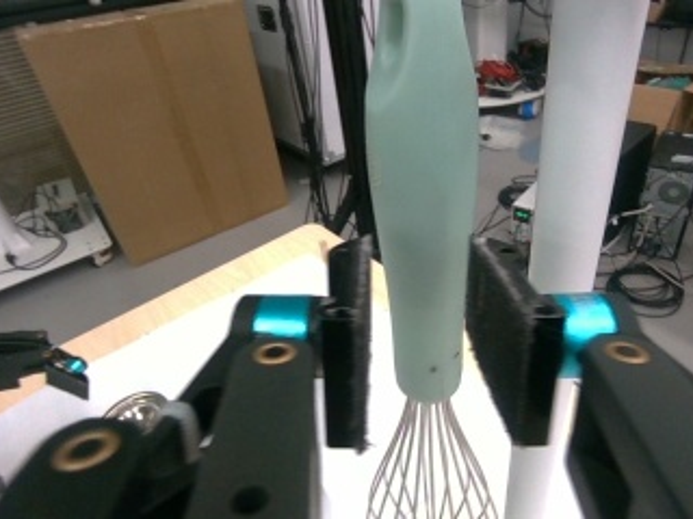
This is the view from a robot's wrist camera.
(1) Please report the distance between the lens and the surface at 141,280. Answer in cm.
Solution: About 189.2 centimeters.
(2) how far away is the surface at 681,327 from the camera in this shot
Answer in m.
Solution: About 1.312 meters.
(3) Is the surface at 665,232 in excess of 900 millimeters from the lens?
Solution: Yes.
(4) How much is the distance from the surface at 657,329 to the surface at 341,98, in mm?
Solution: About 1167 millimeters.
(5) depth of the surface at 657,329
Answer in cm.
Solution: About 132.3 centimeters.
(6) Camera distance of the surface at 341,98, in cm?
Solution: About 144.2 centimeters.
